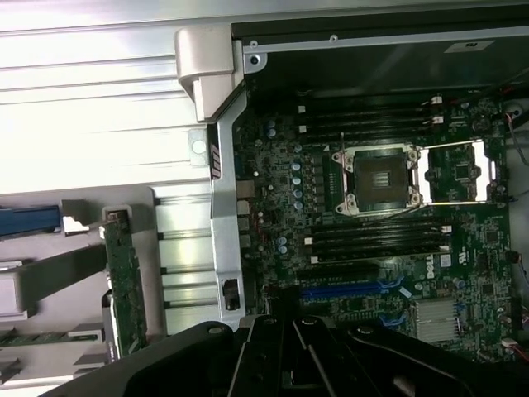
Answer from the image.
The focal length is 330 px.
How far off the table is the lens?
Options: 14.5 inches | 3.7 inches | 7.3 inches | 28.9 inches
14.5 inches
